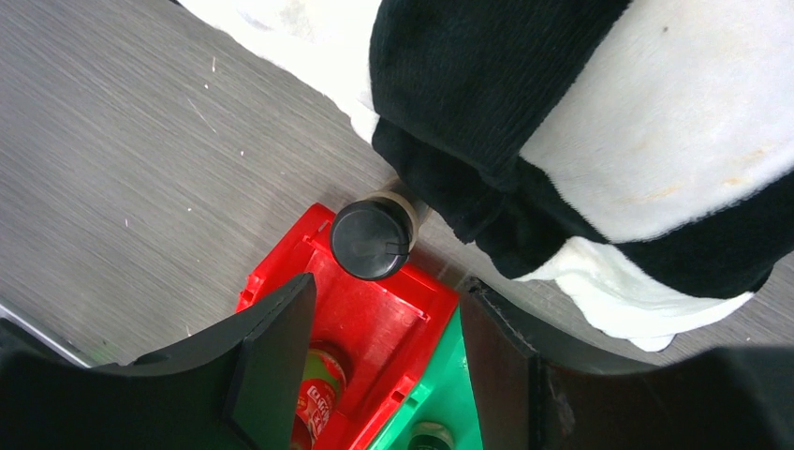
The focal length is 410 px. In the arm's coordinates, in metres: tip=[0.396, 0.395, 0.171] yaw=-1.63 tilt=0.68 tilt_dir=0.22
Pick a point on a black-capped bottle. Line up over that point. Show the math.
Black-capped bottle: at (372, 239)
Spot straight below the gripper: (406, 246)
Offset right in the picture: about -0.016 m
Offset up in the picture: about 0.003 m
Picture right, in the arm's axes = (cos(yaw), sin(yaw)) = (cos(-1.63), sin(-1.63)) = (-0.059, -0.998)
Picture up, in the arm's axes = (-sin(yaw), cos(yaw)) = (0.998, -0.059)
Move = offset right * picture right + offset up * picture up = -0.016 * (-0.059, -0.998) + 0.003 * (0.998, -0.059) = (0.004, 0.016) m
Goal = tip + move = (0.396, 0.395) + (0.004, 0.016) = (0.400, 0.411) m
Distance to move = sqrt(0.004^2 + 0.016^2) = 0.016 m
Already lined up (within 0.02 m)? 0.016 < 0.02, so yes
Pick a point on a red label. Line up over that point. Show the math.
Red label: at (316, 410)
Spot straight below the gripper: (406, 246)
Offset right in the picture: about -0.069 m
Offset up in the picture: about -0.132 m
Picture right, in the arm's axes = (cos(yaw), sin(yaw)) = (cos(-1.63), sin(-1.63)) = (-0.059, -0.998)
Picture up, in the arm's axes = (-sin(yaw), cos(yaw)) = (0.998, -0.059)
Move = offset right * picture right + offset up * picture up = -0.069 * (-0.059, -0.998) + (-0.132) * (0.998, -0.059) = (-0.128, 0.077) m
Goal = tip + move = (0.396, 0.395) + (-0.128, 0.077) = (0.268, 0.472) m
Distance to move = sqrt((-0.128)^2 + 0.077^2) = 0.149 m
Already lined up (within 0.02 m)? 0.149 >= 0.02, so no
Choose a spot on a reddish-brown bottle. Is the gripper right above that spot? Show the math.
Reddish-brown bottle: at (325, 367)
Spot straight below the gripper: (406, 246)
Offset right in the picture: about -0.075 m
Offset up in the picture: about -0.120 m
Picture right, in the arm's axes = (cos(yaw), sin(yaw)) = (cos(-1.63), sin(-1.63)) = (-0.059, -0.998)
Picture up, in the arm's axes = (-sin(yaw), cos(yaw)) = (0.998, -0.059)
Move = offset right * picture right + offset up * picture up = -0.075 * (-0.059, -0.998) + (-0.120) * (0.998, -0.059) = (-0.115, 0.082) m
Goal = tip + move = (0.396, 0.395) + (-0.115, 0.082) = (0.281, 0.477) m
Distance to move = sqrt((-0.115)^2 + 0.082^2) = 0.141 m
Lined up (within 0.02 m)? 0.141 >= 0.02, so no
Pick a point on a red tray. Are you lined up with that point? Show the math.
Red tray: at (374, 314)
Spot straight below the gripper: (406, 246)
Offset right in the picture: about -0.044 m
Offset up in the picture: about -0.087 m
Picture right, in the arm's axes = (cos(yaw), sin(yaw)) = (cos(-1.63), sin(-1.63)) = (-0.059, -0.998)
Picture up, in the arm's axes = (-sin(yaw), cos(yaw)) = (0.998, -0.059)
Move = offset right * picture right + offset up * picture up = -0.044 * (-0.059, -0.998) + (-0.087) * (0.998, -0.059) = (-0.084, 0.049) m
Goal = tip + move = (0.396, 0.395) + (-0.084, 0.049) = (0.312, 0.444) m
Distance to move = sqrt((-0.084)^2 + 0.049^2) = 0.097 m
Lined up (within 0.02 m)? 0.097 >= 0.02, so no
